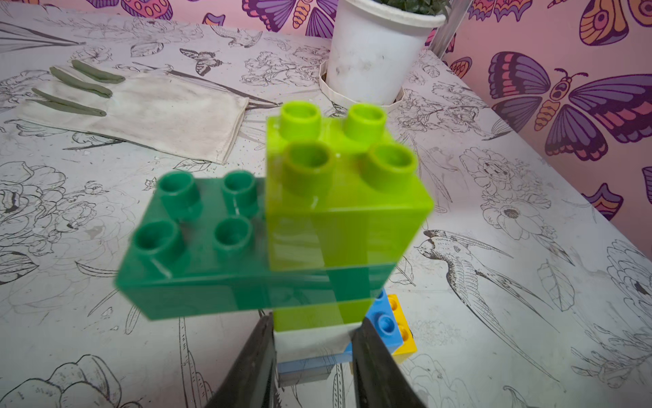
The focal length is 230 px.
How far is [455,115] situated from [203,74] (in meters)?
0.47

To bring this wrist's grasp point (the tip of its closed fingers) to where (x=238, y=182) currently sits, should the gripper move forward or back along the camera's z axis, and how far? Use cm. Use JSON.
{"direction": "back", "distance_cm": 3.7}

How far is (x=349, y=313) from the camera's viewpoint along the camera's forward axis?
0.07 metres

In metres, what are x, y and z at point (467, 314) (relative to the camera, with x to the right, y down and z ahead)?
(0.149, 0.104, 0.223)

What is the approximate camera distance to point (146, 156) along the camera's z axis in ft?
0.86

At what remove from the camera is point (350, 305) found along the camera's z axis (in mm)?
69

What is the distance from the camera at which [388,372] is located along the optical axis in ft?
0.21

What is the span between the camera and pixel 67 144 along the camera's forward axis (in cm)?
25.3

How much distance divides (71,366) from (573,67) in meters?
0.77

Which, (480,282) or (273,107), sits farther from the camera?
(273,107)

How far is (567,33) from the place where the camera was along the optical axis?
42.7cm

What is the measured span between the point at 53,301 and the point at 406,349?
25.1 centimetres

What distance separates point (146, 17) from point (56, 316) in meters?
0.58

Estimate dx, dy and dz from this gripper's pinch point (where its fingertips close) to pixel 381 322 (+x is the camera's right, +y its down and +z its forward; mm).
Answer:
(35, 10, 24)

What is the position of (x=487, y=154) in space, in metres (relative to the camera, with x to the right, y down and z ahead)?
(0.299, -0.074, 0.395)

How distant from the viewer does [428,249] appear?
0.849ft

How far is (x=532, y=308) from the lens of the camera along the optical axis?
0.786ft

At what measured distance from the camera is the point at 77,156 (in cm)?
24.6

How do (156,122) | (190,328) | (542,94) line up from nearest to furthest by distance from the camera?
(190,328), (156,122), (542,94)

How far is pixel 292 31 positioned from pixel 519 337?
68.0 centimetres

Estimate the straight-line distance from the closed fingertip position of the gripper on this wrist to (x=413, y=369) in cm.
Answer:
14.7

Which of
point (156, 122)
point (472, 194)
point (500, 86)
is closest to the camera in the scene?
point (156, 122)

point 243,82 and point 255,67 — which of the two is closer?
point 243,82

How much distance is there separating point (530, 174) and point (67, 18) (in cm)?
85.2

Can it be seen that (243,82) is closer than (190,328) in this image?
No

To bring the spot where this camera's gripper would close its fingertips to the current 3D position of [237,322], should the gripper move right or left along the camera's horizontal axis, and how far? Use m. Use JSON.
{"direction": "left", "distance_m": 0.063}

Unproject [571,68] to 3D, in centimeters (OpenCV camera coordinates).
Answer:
(47.4, -22.9, 42.1)
